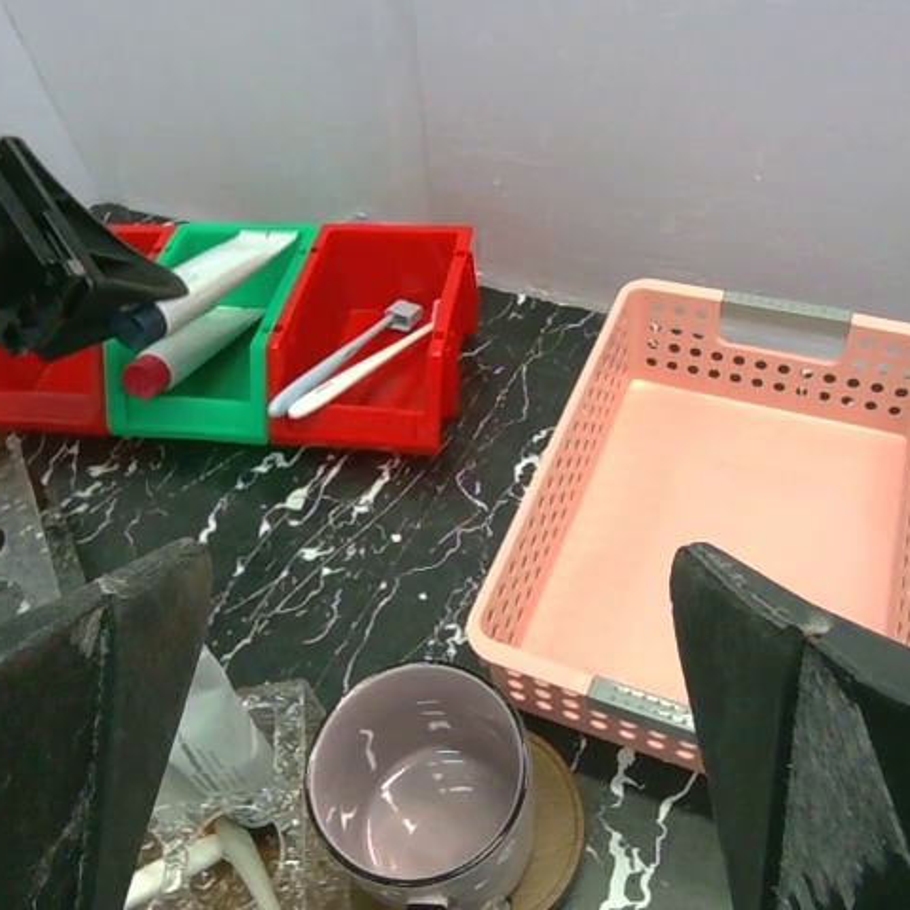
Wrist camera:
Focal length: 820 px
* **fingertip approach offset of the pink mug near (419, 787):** 0.049 metres
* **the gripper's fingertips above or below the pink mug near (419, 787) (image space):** above
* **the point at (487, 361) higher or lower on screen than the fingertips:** higher
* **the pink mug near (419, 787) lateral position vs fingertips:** left by 0.019 metres
